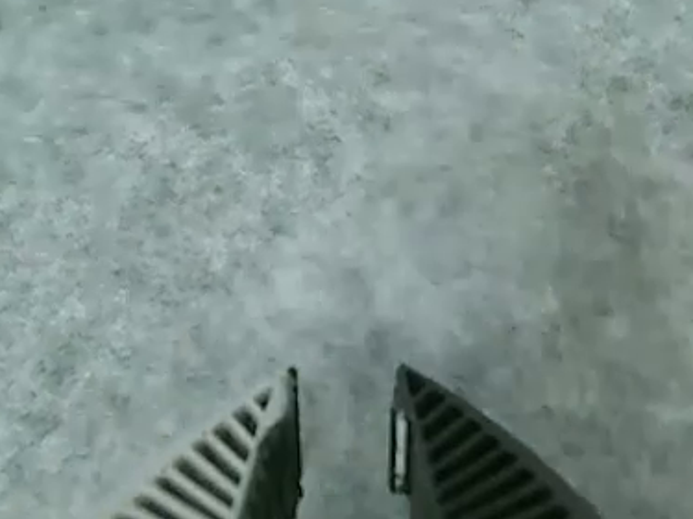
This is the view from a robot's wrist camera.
### Nearer to camera: the surface at (682, 65), or the surface at (568, 516)?
The surface at (568, 516).

### How far does the surface at (331, 324) lie from the point of view of this shot (cm)? A rough figure will do.
15 centimeters.

### Give the depth of the surface at (370, 447) relative to the camera. (Unit: cm) A rough figure will do.
15 centimeters.

### Let me know the depth of the surface at (549, 100). (Unit: cm) A rough figure will do.
17 centimeters.

### Estimate the camera's range to the surface at (180, 43). (Unit: cm) A rough figure will do.
16 centimeters.

### Tell me if the surface at (425, 276) is beyond 10 centimeters from the camera. Write 1 for yes and 0 for no.
1

